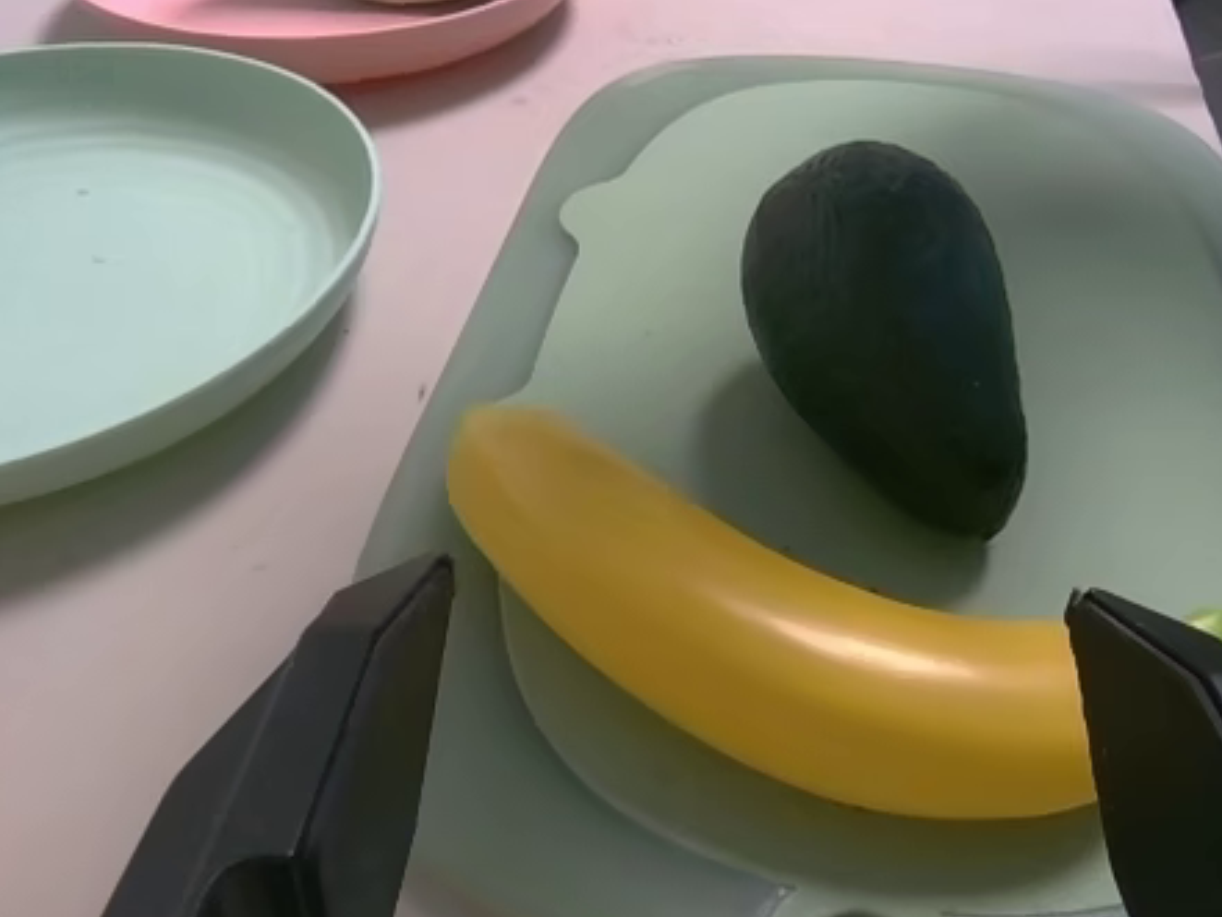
How wide is the avocado where the fingers would close on it? 53 millimeters
Need the avocado's length. 86 millimeters
